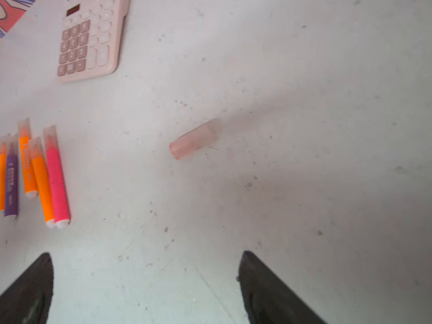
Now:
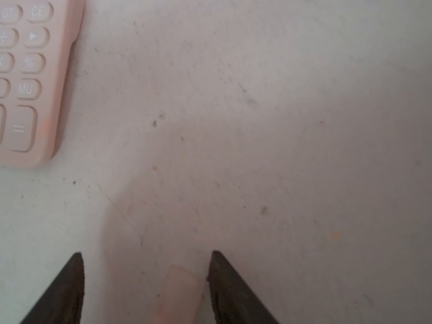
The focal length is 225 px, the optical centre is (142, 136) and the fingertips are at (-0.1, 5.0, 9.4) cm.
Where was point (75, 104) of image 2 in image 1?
[126, 43]
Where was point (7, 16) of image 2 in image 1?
[96, 10]
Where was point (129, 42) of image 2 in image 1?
[149, 8]
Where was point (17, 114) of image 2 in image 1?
[101, 50]
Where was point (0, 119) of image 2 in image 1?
[95, 55]
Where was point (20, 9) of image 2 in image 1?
[101, 6]
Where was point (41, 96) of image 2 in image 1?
[110, 39]
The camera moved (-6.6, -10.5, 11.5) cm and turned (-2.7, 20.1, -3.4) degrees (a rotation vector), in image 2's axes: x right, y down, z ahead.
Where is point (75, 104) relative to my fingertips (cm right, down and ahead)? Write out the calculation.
In image 1: (126, 43)
Lens distortion: small, but non-square pixels can throw off triangulation
Depth by eye ≈ 13.4 cm
Right of the camera = (x - centre x) * depth / focal length = (75 - 142) * 13.4 / 225 = -4.0 cm
Down from the camera = (y - centre y) * depth / focal length = (104 - 136) * 13.4 / 225 = -1.9 cm
From the fingertips = (right, down, depth) - fingertips = (-4.0, -1.9, 13.4) - (-0.1, 5.0, 9.4) = (-3.9, -6.9, 4.0) cm
Between the fingers? no
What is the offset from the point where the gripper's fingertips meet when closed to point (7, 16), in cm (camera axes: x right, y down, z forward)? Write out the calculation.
In image 1: (96, 10)
Lens distortion: small, but non-square pixels can throw off triangulation
Depth by eye ≈ 13.1 cm
Right of the camera ≈ -7.8 cm
Down from the camera ≈ -6.6 cm
From the fingertips = (right, down, depth) - fingertips = (-7.8, -6.6, 13.1) - (-0.1, 5.0, 9.4) = (-7.7, -11.6, 3.7) cm
Between the fingers? no
